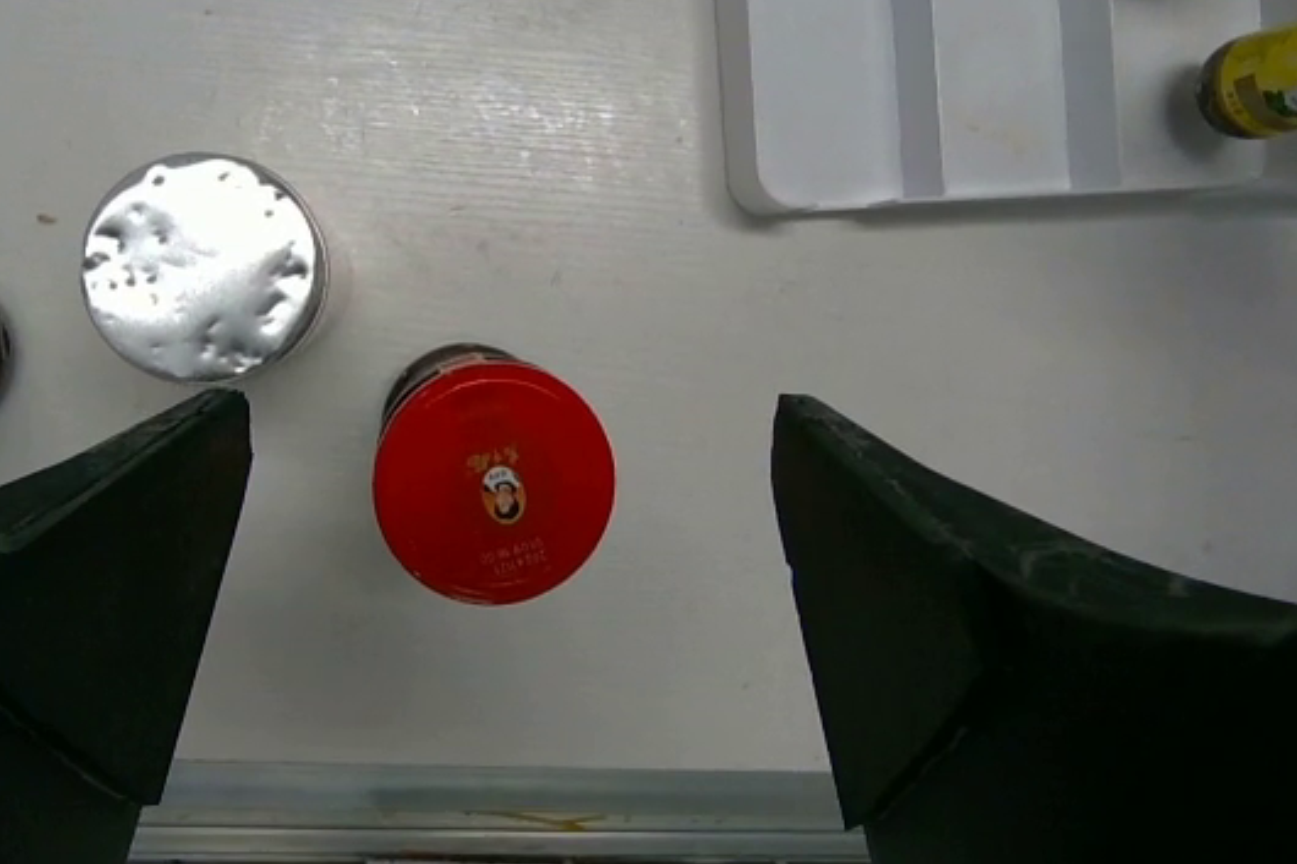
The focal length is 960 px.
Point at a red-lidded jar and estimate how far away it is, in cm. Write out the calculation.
Pixel: (495, 456)
Opposite edges: (472, 603), (516, 360)
Apparent size = √((516 − 472)² + (603 − 360)²) = 247 px
True size ≈ 6.6 cm
Depth = focal length × true size / apparent size = 960 × 6.6 / 247 = 25.7 cm
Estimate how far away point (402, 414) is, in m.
0.256
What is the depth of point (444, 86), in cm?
38.9
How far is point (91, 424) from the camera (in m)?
0.370
